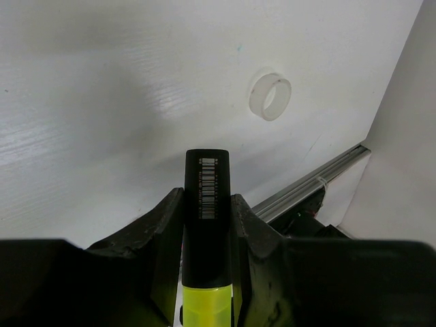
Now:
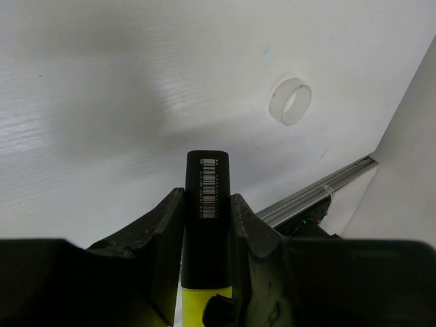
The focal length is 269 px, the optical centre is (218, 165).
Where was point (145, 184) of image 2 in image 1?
[132, 187]
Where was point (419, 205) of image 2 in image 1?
[414, 189]
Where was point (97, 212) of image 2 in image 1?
[87, 217]
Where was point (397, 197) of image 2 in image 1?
[392, 184]
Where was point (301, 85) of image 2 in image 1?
[279, 80]
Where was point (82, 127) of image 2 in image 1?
[63, 135]
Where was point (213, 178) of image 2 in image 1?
moved
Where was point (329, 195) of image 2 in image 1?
[323, 187]
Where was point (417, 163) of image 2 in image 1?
[408, 148]
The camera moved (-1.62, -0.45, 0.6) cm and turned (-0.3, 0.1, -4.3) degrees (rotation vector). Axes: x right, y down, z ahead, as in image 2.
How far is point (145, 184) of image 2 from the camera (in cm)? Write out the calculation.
In image 1: (132, 187)
Lens distortion: small
With the camera's turn undone = (132, 187) rotated by (0.3, -0.1, 4.3) degrees = (130, 179)
Parallax in x = 130 − 145 = -15 px
Pixels from centre = 130 − 218 = -88 px
Depth = (focal length × move right − pixels from centre × move ahead) ÷ parallax = (269 × (-1.62) − (-88) × 0.6) ÷ (-15) = (-435.78 − (-52.8)) ÷ (-15) = -382.98 ÷ (-15) = 25.5 cm
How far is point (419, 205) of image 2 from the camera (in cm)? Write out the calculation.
In image 1: (414, 189)
Lens distortion: small
With the camera's turn undone = (414, 189) rotated by (0.3, -0.1, 4.3) degrees = (411, 202)
Parallax in x = 411 − 419 = -8 px, too small to triangulate
Estimated depth ≈ 62.8 cm
